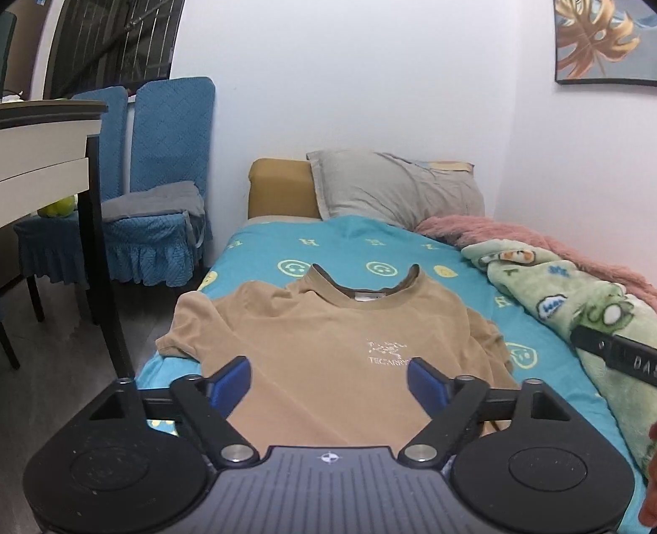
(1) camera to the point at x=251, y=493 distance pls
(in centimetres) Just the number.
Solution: 4.5
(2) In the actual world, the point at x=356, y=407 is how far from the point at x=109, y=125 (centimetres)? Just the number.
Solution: 140.4
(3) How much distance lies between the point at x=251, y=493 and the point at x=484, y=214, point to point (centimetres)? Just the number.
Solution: 134.9
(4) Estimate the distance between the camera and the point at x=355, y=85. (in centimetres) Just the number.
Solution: 107.9
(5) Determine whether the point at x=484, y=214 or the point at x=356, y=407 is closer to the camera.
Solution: point at x=356, y=407
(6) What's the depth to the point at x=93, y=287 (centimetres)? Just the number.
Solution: 65.9
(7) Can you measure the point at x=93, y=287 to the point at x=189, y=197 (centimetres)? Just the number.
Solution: 49.9
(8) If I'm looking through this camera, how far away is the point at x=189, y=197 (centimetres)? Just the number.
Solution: 104.0
